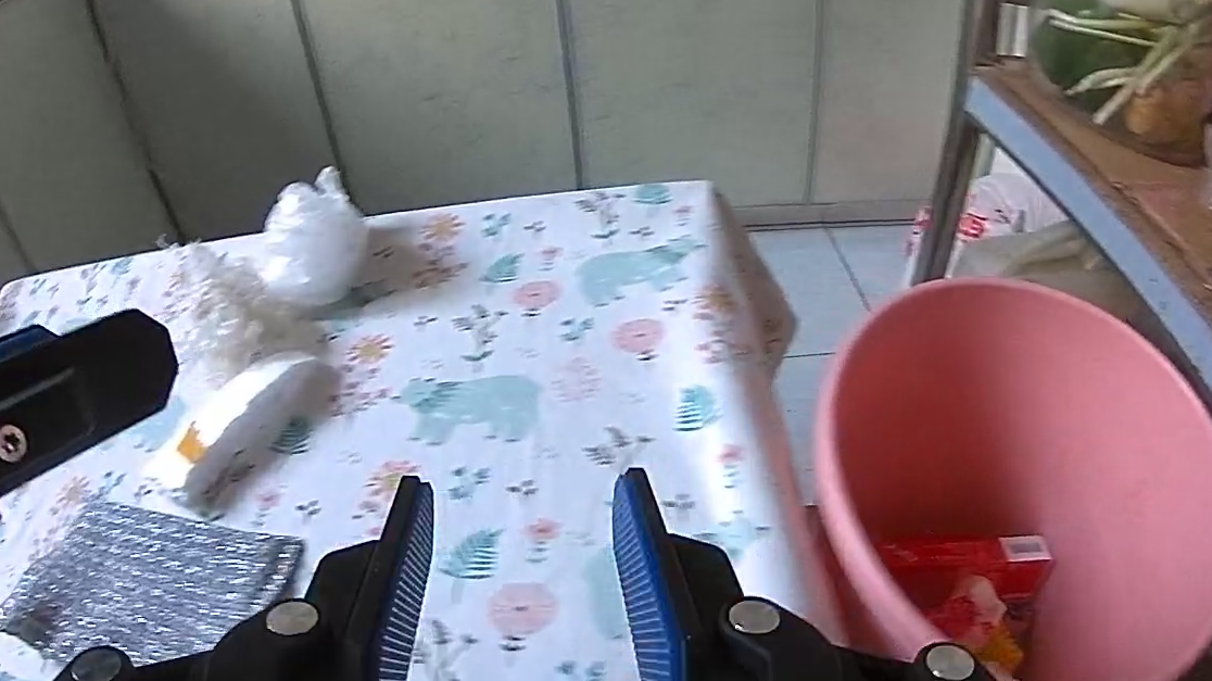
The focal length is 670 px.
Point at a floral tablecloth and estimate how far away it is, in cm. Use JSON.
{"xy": [552, 365], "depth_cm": 30.4}
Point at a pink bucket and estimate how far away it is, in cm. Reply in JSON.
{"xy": [1030, 484], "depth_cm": 31.4}
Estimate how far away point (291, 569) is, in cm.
23.7
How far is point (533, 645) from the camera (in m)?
0.205
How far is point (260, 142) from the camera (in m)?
1.061
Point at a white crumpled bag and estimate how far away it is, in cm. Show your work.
Pixel: (315, 251)
Opposite edges: (280, 194), (343, 298)
Apparent size = √((343 − 280)² + (298 − 194)²) = 122 px
Actual size ≈ 6.5 cm
Distance = focal length × actual size / apparent size = 670 × 6.5 / 122 = 35.7 cm
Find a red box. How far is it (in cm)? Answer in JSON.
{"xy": [970, 560], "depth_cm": 31.0}
